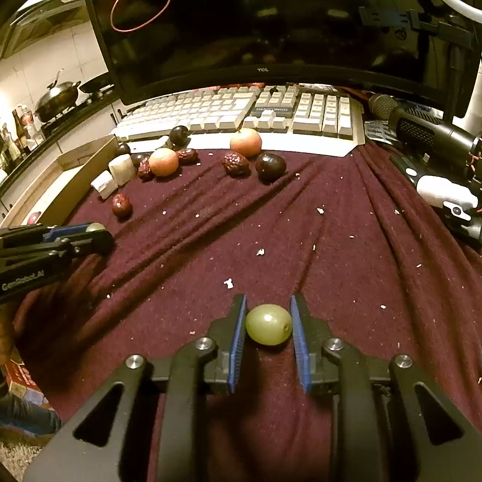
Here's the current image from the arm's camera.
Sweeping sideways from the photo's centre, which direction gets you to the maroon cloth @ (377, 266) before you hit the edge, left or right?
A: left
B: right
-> B: right
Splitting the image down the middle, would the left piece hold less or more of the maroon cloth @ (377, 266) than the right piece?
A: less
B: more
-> A: less
